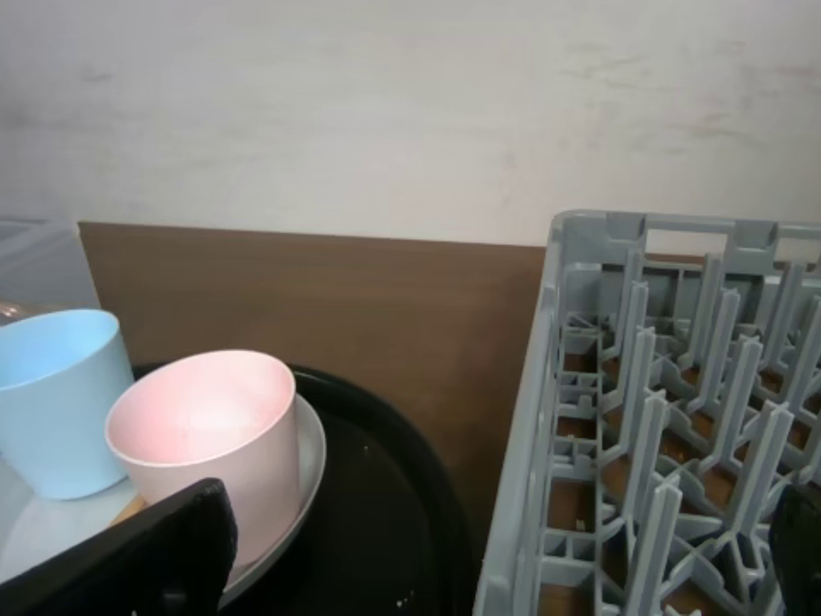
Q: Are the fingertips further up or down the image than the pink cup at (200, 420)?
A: In the image, the fingertips appear further down.
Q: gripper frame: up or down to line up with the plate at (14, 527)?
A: In the gripper's frame, pointing straight at the plate at (14, 527) requires the gripper to move down.
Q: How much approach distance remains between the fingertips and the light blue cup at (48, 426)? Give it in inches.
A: I'd say 6 inches.
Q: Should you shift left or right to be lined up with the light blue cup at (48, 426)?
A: From what I can see, left.
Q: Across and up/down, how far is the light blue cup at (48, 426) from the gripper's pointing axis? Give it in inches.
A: Move 9 inches to the left and 4 inches down.
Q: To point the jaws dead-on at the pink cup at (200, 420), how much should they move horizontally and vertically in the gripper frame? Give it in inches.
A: In gripper coordinates, pointing the fingers straight at the pink cup at (200, 420) calls for a shift of 6 inches to the left and 4 inches down.
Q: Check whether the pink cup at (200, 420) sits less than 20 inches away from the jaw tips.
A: yes
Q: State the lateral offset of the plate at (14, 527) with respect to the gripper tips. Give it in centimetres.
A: 25 centimetres to the left, roughly.
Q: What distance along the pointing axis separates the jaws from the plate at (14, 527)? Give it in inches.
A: The plate at (14, 527): 5 inches.
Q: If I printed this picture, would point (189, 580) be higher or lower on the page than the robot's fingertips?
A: In the picture, point (189, 580) appears lower than the robot's fingertips.
